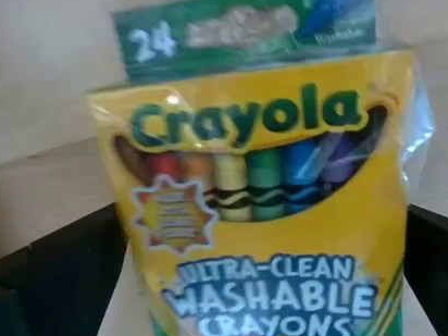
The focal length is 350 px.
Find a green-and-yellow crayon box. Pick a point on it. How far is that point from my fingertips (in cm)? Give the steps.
Where the fingertips would meet: pixel (254, 219), depth ≈ 11.0 cm
Green-and-yellow crayon box: pixel (253, 156), depth ≈ 7.8 cm
Forward = object depth - fingertip depth = 7.8 - 11.0 = -3.2 cm
Right of the fingertips ≈ -0.3 cm
Down from the fingertips ≈ -1.9 cm
Total distance = √(forward² + right² + down²) = √((-3.2)² + (-0.3)² + (-1.9)²) = 3.7 cm
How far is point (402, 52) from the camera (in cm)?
6.8
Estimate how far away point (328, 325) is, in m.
0.09
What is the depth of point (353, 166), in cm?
7.6
